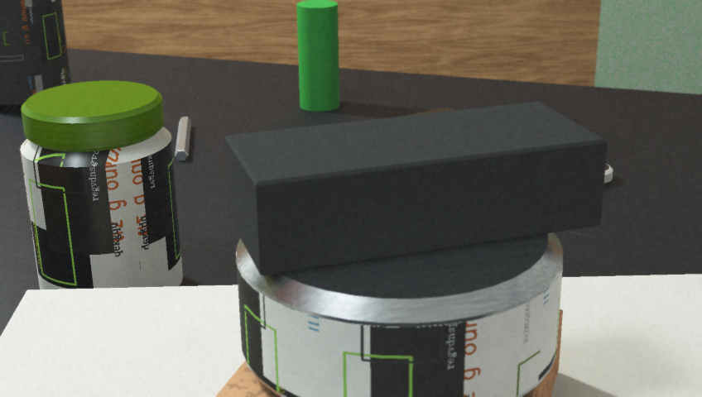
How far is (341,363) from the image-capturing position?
237mm

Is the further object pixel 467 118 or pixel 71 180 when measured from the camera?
pixel 71 180

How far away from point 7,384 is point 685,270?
323 mm

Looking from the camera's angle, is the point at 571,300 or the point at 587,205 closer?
the point at 587,205

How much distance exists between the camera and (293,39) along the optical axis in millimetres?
3097

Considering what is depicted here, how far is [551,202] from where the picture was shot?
26.1 centimetres

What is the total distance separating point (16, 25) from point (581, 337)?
530mm

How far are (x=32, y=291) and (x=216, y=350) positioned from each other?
0.08 meters

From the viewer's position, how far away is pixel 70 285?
0.44m

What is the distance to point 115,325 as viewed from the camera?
0.34 meters

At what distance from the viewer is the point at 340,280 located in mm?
241

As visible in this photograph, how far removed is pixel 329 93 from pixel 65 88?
30.1 centimetres

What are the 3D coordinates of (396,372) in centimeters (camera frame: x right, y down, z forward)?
(1.1, 4.0, 23.5)

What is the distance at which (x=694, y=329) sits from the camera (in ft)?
1.09

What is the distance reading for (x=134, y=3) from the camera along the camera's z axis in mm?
3017

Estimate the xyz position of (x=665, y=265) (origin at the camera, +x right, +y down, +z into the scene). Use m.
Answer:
(0.153, 0.032, 0.498)
